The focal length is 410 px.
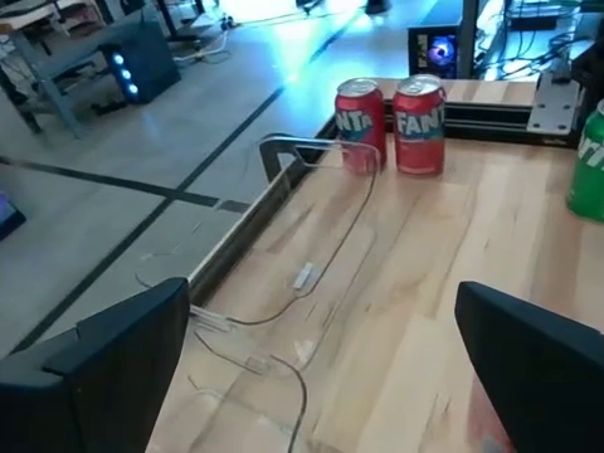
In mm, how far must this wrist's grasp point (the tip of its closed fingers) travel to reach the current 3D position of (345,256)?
384

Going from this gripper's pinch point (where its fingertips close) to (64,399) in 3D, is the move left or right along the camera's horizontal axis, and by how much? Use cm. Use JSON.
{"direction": "left", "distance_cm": 4.0}

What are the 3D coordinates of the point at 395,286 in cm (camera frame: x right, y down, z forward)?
(10.1, 6.4, 44.3)

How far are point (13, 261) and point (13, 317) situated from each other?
44.3 centimetres

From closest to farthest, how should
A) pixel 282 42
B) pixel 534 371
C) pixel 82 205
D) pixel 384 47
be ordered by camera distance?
pixel 534 371, pixel 82 205, pixel 384 47, pixel 282 42

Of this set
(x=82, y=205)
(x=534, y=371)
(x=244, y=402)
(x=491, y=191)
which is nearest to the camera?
(x=534, y=371)

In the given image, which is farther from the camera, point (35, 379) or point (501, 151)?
point (501, 151)

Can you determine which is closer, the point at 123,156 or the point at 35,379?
the point at 35,379

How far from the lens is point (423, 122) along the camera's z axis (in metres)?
0.515

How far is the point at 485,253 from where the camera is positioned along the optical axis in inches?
17.87

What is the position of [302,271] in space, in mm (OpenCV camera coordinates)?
(0, 53, 486)

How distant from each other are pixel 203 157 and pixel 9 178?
1.537 meters

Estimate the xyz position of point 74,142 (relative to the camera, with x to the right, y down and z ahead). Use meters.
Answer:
(-1.725, -0.636, 3.017)

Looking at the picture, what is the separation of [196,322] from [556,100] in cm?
57.3

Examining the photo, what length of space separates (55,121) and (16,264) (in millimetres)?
1884

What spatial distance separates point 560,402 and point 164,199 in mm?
2297

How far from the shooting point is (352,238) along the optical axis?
510mm

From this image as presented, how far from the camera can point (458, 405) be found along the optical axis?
34.0cm

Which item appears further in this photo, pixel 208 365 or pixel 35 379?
pixel 208 365

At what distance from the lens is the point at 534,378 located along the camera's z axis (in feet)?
0.260

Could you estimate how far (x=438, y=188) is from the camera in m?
0.548

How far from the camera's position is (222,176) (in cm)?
226.1

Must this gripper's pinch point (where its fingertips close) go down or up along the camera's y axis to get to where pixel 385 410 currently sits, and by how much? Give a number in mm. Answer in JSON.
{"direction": "down", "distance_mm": 137}

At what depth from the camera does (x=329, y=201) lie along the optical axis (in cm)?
57.1

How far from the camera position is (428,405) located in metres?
0.345

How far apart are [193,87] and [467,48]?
2.251 meters

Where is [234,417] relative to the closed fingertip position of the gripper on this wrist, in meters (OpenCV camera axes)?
(-0.068, 0.155, 0.258)
